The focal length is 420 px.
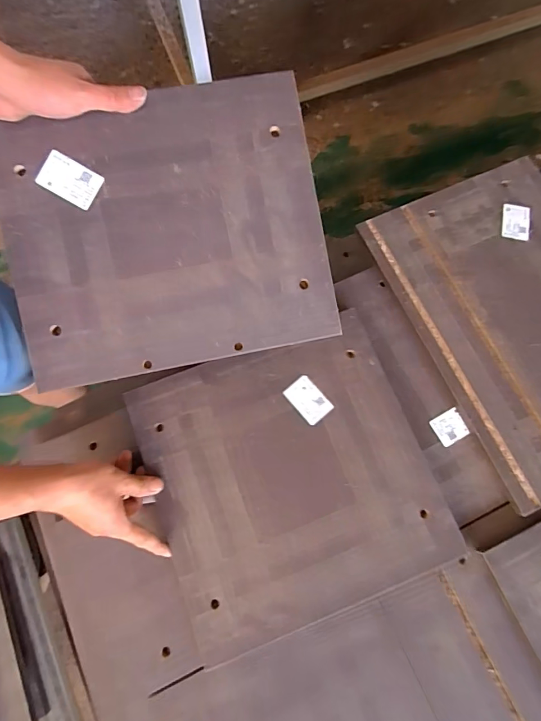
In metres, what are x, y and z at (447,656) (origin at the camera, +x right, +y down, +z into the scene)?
(0.217, 0.362, 0.516)

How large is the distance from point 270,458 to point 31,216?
0.40 m

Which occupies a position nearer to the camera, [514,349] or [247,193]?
[247,193]

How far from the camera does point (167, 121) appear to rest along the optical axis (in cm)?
45.2

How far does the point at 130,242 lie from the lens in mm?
457

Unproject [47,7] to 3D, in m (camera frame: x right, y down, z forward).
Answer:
(-0.836, -1.324, 1.554)

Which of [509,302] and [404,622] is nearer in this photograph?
[404,622]

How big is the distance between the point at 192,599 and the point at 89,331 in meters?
0.35

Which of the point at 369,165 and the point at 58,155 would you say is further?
the point at 369,165

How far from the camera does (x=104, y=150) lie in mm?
444

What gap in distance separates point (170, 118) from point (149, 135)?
3.0cm

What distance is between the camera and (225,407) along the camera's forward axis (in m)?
0.58

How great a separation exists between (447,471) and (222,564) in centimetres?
31.9

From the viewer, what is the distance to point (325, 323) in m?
0.48

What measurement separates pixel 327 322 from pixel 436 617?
0.39 m

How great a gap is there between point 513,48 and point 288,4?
0.88 metres

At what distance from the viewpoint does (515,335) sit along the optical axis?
604 mm

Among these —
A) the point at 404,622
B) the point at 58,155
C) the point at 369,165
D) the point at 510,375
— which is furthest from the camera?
the point at 369,165

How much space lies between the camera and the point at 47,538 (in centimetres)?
55.0

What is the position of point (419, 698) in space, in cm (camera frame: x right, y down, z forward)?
(17.8, 40.4, 50.5)

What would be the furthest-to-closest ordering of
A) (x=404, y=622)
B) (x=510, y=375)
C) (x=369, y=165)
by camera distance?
(x=369, y=165)
(x=510, y=375)
(x=404, y=622)

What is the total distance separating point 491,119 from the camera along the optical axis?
1486 millimetres

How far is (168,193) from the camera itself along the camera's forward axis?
1.490 feet
